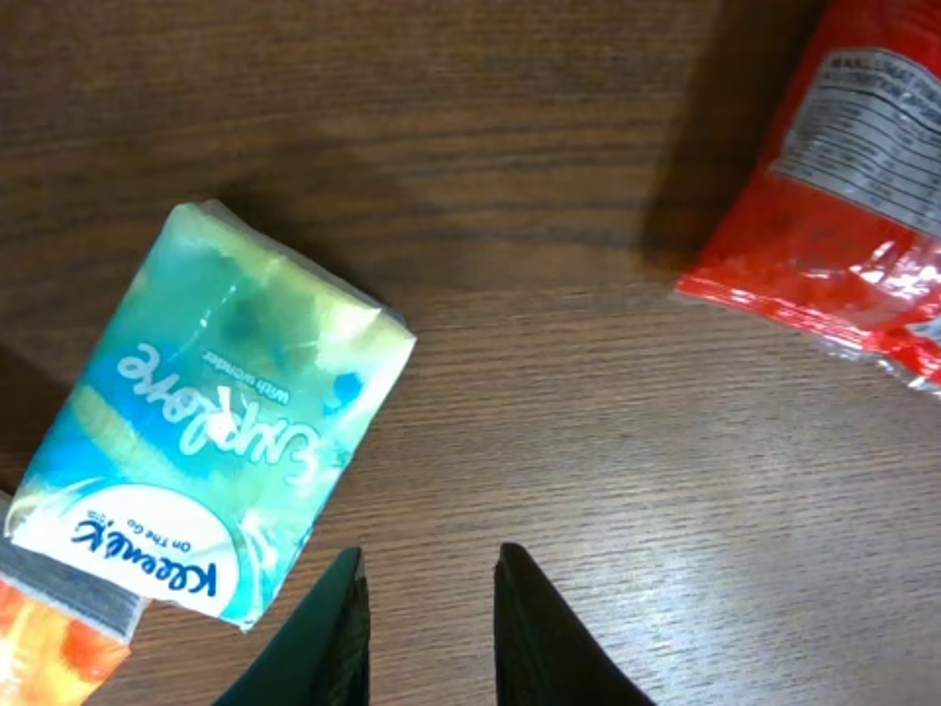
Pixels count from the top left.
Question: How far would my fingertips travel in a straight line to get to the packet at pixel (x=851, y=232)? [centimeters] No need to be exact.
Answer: ~12 cm

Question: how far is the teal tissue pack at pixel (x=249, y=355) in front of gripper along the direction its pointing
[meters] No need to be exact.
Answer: ~0.04 m

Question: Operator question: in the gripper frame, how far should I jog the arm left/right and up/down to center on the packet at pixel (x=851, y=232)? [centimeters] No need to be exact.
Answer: 9 cm to the right; 3 cm up

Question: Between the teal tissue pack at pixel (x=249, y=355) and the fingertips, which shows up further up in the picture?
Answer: the teal tissue pack at pixel (x=249, y=355)

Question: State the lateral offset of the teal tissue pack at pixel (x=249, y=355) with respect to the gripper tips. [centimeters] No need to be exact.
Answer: 3 cm to the left

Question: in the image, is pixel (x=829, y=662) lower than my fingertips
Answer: yes

